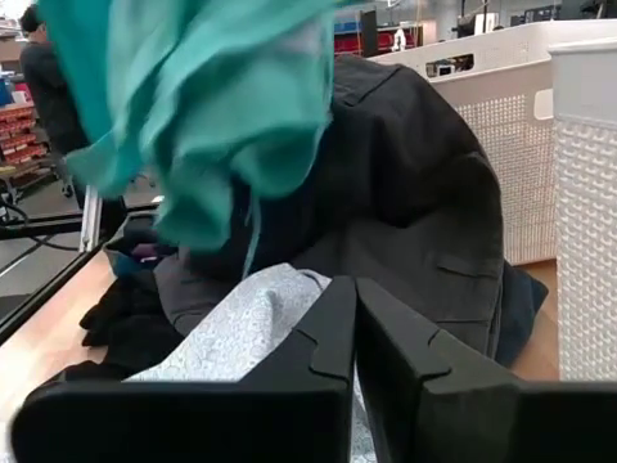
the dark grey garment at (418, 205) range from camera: 36.7 centimetres
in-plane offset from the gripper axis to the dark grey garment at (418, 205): right: 8.1 centimetres, down: 4.9 centimetres
